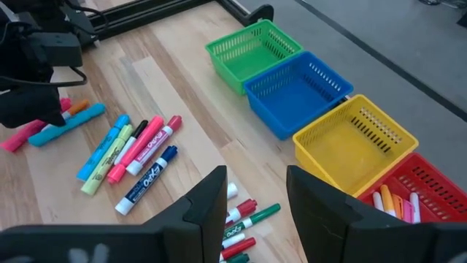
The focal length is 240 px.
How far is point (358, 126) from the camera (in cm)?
40.8
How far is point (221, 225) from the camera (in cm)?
8.6
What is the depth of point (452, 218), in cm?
32.6
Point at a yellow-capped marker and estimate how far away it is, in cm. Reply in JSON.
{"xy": [90, 187], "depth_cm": 33.7}
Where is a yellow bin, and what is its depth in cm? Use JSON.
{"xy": [354, 142], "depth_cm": 39.8}
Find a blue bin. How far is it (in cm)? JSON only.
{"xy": [297, 90], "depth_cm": 45.5}
